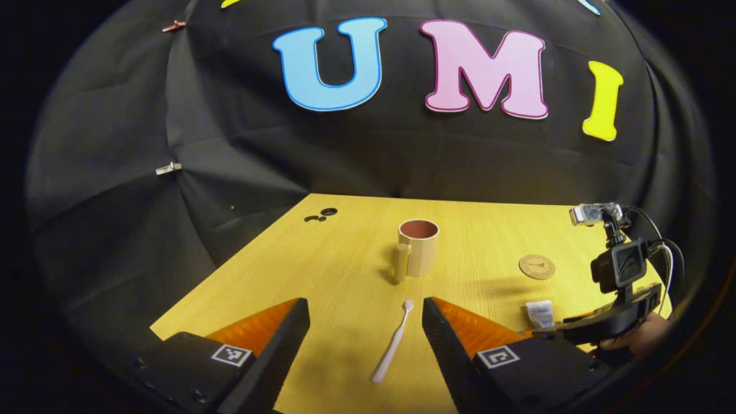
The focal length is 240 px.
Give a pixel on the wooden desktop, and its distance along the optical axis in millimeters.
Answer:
[340,273], 438 millimeters

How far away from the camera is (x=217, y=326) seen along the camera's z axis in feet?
0.936

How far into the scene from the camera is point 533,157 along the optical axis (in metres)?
0.541

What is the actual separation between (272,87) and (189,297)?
2.191ft

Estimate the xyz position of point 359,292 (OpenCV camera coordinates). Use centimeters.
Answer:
(-1.5, 17.3, 38.4)

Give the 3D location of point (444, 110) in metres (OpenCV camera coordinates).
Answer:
(0.197, -0.283, 0.528)

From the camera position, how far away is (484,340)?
8.4 cm

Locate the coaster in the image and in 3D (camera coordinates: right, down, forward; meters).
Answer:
(536,266), at (0.362, 0.150, 0.388)

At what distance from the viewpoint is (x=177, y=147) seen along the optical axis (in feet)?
1.814

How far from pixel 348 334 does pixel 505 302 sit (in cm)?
27.1

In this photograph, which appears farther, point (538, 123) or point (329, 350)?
point (538, 123)

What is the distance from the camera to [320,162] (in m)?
0.706

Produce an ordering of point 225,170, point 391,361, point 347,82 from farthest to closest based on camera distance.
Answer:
point 225,170
point 347,82
point 391,361

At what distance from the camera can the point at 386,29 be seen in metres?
0.427

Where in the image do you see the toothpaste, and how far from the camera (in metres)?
(539,313), 0.271 metres

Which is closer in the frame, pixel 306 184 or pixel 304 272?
pixel 304 272

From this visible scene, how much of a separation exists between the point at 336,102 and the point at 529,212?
693 mm

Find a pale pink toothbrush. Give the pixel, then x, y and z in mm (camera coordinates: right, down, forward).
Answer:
[394,345], at (37, 222, 272)

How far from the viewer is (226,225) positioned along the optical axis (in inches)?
28.48

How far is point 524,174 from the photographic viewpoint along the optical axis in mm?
581

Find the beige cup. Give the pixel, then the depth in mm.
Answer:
(418, 247), 393 mm

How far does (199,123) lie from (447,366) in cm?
90.3
